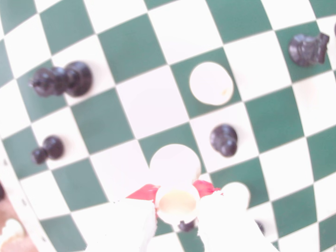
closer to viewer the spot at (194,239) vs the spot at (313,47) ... The spot at (313,47)
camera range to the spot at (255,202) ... 19.4 cm
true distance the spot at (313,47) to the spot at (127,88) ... 12.3 cm
